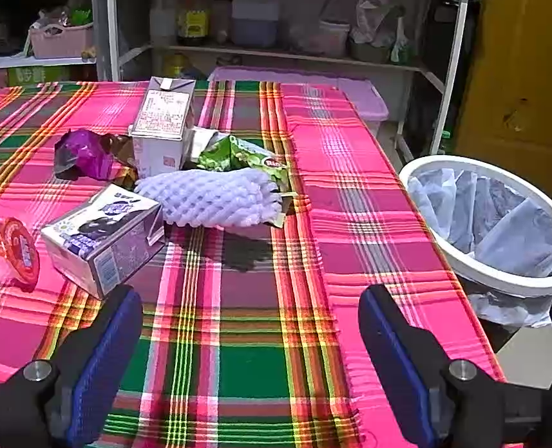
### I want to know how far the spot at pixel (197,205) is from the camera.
About 24.8 cm.

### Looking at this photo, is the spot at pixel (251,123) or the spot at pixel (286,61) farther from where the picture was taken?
The spot at pixel (286,61).

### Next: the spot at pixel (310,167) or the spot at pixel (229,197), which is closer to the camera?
The spot at pixel (229,197).

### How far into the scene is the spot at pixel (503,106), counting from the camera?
About 115.5 cm.

